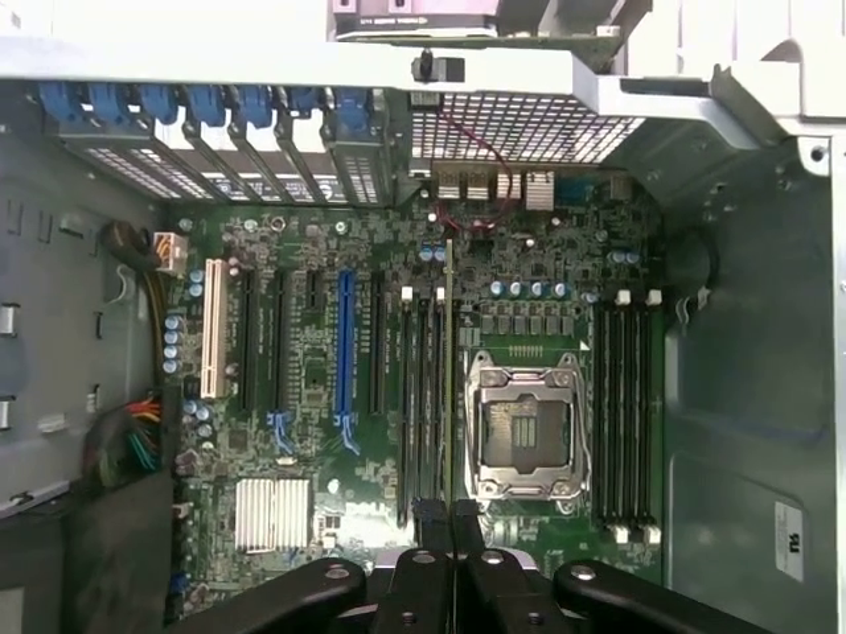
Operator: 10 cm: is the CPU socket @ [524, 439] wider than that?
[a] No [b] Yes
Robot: a
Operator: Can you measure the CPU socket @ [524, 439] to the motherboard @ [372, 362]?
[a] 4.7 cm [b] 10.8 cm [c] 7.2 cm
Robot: b
